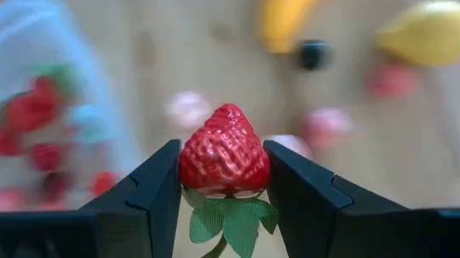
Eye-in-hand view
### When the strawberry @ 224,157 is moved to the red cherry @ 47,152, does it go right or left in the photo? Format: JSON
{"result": "left"}

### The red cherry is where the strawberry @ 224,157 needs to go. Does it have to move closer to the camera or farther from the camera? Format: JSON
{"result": "farther"}

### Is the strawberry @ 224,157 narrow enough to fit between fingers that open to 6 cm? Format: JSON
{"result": true}

